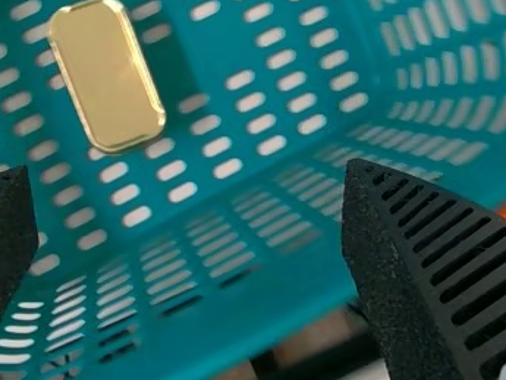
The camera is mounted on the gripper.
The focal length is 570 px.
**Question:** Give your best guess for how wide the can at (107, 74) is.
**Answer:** Roughly 5.1 centimetres.

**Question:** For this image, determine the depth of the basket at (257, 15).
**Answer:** Roughly 42.0 centimetres.

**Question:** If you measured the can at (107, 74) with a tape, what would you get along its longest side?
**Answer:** Roughly 9.5 centimetres.

